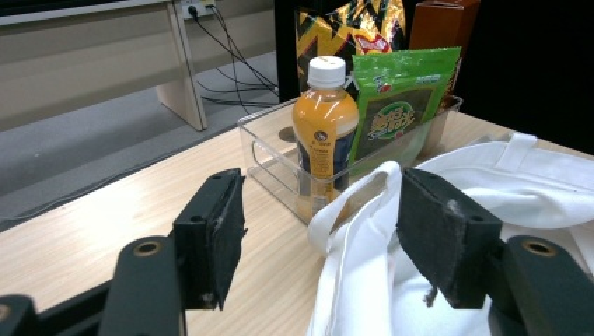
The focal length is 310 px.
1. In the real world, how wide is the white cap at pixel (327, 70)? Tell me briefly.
Approximately 0.03 metres.
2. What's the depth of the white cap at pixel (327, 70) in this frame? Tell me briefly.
Roughly 0.24 metres.
